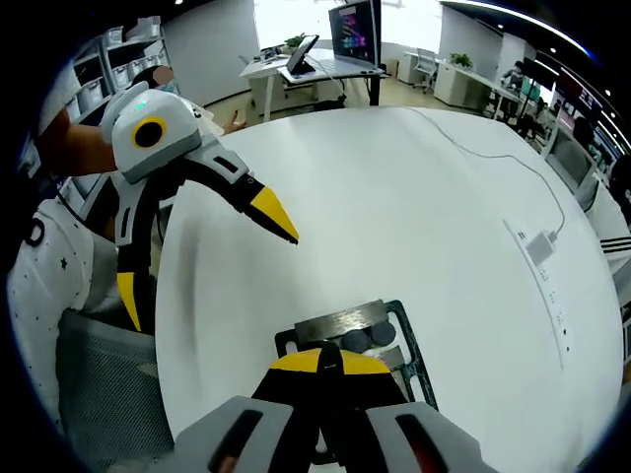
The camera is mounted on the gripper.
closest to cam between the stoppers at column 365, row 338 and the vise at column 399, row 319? the stoppers
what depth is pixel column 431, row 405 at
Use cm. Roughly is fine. around 15 centimetres
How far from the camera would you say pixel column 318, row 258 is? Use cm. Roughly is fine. around 25 centimetres
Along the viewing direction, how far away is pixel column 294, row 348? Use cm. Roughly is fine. around 19 centimetres
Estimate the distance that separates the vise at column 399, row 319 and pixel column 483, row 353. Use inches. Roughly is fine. around 5 inches
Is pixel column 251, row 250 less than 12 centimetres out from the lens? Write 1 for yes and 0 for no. 0
